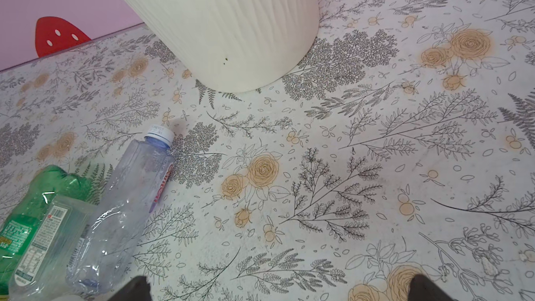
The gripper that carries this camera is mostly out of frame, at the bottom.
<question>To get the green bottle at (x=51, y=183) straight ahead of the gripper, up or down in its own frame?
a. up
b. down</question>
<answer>b</answer>
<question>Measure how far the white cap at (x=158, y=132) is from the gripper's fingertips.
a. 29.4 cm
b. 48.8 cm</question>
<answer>a</answer>
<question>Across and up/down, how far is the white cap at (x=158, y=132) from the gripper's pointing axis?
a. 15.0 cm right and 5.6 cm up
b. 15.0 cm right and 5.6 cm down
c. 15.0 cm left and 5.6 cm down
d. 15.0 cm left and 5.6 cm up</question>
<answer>c</answer>
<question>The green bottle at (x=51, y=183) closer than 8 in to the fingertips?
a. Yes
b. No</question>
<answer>b</answer>
